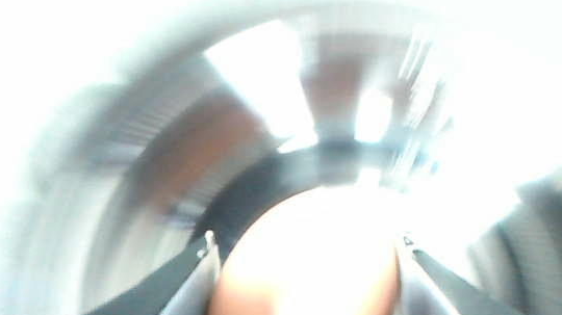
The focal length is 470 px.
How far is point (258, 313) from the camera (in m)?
0.100
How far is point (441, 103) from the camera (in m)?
0.216
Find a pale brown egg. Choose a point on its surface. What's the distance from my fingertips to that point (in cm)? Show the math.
Where the fingertips would meet: at (303, 244), depth ~ 13.4 cm
Pale brown egg: at (306, 291), depth ~ 10.1 cm
Forward = object depth - fingertip depth = 10.1 - 13.4 = -3.3 cm
Right of the fingertips ~ 0.1 cm
Down from the fingertips ~ 0.4 cm
Total distance = sqrt(forward**2 + right**2 + down**2) = sqrt((-3.3)**2 + 0.1**2 + 0.4**2) = 3.3 cm
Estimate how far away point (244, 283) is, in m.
0.105
